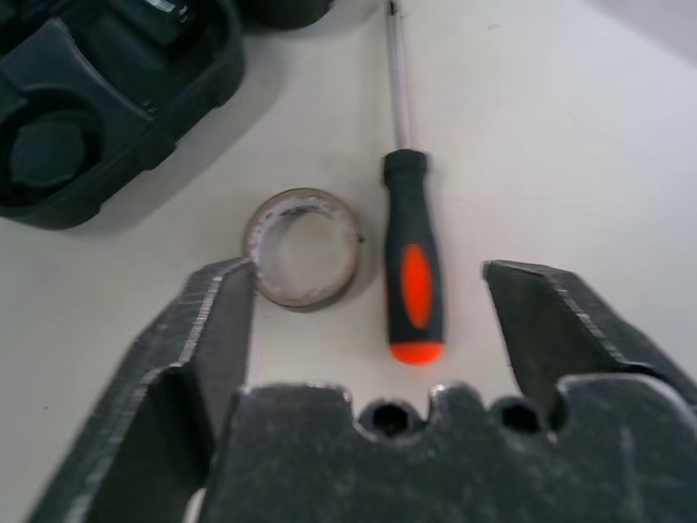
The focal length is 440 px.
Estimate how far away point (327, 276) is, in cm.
18.8
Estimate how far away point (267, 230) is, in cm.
19.2
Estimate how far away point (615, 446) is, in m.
0.05
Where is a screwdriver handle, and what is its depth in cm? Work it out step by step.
Position in the image: (412, 263)
Endpoints: (408, 149), (417, 363)
Size in pixels = sqrt((417 - 408)**2 + (363 - 149)**2) = 214 px
True size ~ 9.2 cm
Distance = focal length * true size / size in pixels = 440 * 9.2 / 214 = 18.9 cm
